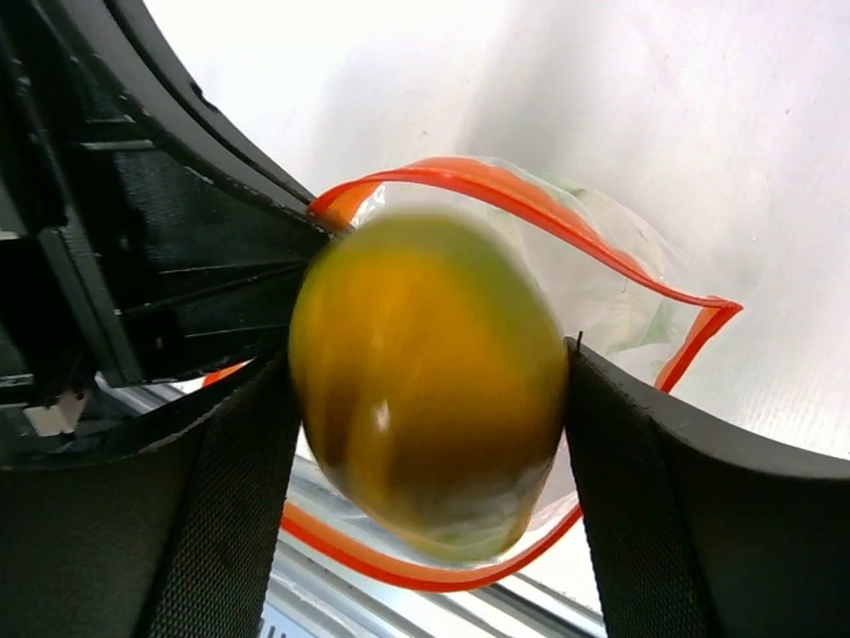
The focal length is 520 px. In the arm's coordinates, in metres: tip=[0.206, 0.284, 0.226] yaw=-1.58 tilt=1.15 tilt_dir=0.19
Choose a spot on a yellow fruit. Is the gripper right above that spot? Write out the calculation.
Yellow fruit: at (429, 355)
Spot straight below the gripper: (426, 381)
Gap right in the image ≈ 0.015 m
Gap up in the image ≈ 0.002 m
Image right, in the arm's axes = (cos(yaw), sin(yaw)) = (cos(-1.58), sin(-1.58)) = (-0.009, -1.000)
Image up, in the arm's axes = (-sin(yaw), cos(yaw)) = (1.000, -0.009)
Move = gap right * image right + gap up * image up = 0.015 * (-0.009, -1.000) + 0.002 * (1.000, -0.009) = (0.002, -0.015) m
New position = tip + move = (0.206, 0.284) + (0.002, -0.015) = (0.208, 0.269) m
Distance to move = sqrt(0.002^2 + (-0.015)^2) = 0.015 m
Lined up (within 0.02 m)? 0.015 < 0.02, so yes
